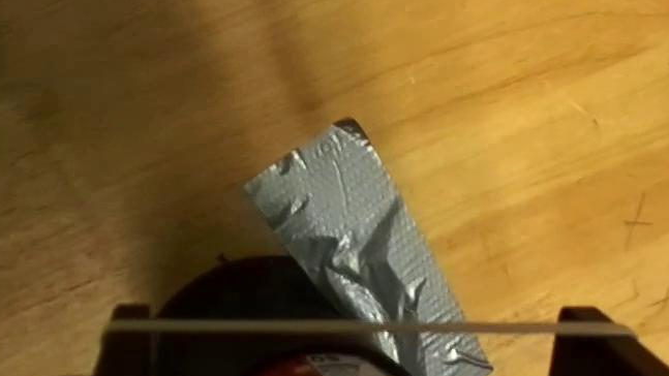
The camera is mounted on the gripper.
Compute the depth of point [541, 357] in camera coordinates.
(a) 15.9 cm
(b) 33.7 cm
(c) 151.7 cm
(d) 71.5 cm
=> b
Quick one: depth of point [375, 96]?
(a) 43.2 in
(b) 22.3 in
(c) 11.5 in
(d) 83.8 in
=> c
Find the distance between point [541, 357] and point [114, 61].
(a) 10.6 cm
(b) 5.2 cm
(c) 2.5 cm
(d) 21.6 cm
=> d
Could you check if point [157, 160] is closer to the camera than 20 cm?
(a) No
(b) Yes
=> a
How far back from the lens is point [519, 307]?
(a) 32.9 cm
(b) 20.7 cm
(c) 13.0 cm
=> a
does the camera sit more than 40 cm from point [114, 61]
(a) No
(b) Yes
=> a
